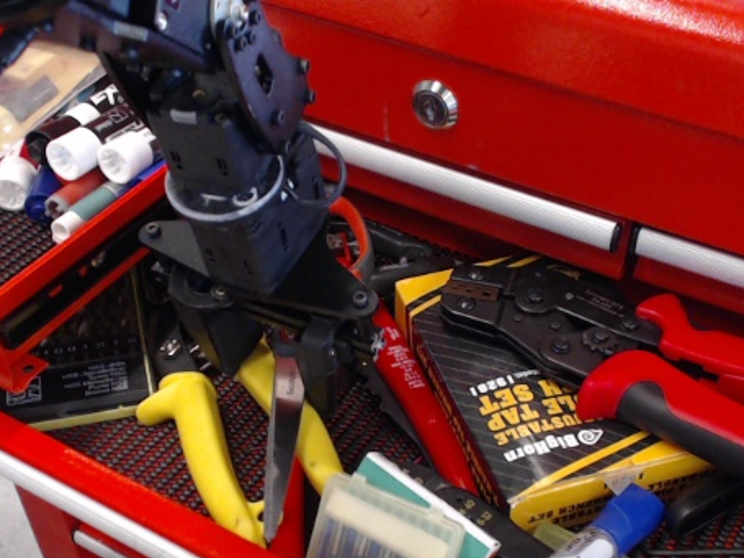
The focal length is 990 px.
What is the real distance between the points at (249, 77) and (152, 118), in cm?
3.7
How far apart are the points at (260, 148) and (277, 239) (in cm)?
3.8
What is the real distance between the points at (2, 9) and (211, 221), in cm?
11.8
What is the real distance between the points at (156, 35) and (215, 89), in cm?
5.8
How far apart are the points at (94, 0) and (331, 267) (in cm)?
14.9
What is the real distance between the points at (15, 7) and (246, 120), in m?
0.101
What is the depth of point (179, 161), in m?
0.314
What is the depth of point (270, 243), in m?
0.341
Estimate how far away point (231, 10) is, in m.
0.272
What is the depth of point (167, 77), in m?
0.306
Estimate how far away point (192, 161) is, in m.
0.312
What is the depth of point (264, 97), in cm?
29.6
